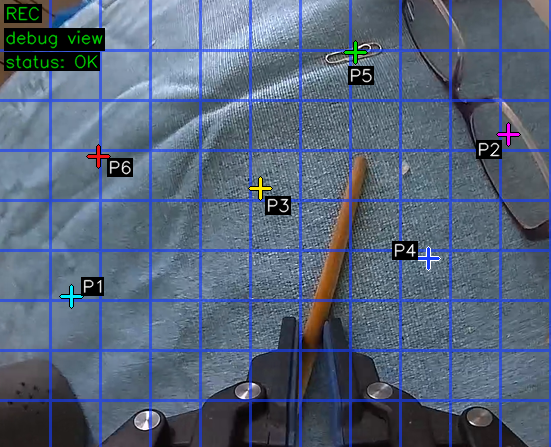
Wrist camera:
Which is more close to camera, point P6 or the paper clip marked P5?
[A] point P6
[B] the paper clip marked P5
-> B
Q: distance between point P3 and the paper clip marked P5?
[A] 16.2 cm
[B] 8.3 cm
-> B
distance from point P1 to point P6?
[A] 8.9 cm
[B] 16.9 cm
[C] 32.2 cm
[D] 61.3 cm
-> A
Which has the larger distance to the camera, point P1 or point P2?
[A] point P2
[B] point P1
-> B
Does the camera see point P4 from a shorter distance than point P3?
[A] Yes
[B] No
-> A
